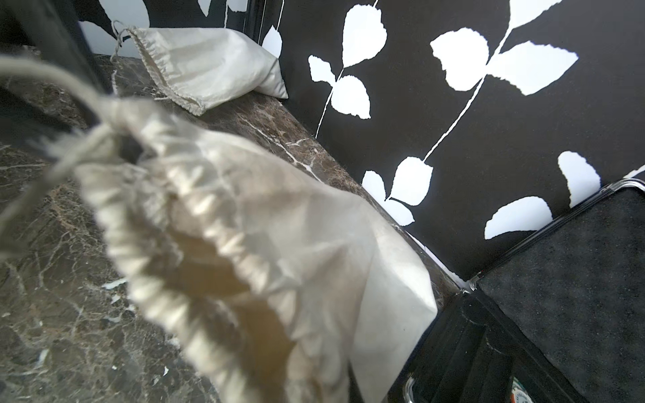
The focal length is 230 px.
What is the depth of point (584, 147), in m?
0.281
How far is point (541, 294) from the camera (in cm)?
30.4
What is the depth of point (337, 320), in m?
0.142
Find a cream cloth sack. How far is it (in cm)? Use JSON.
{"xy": [205, 64], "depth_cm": 43.2}
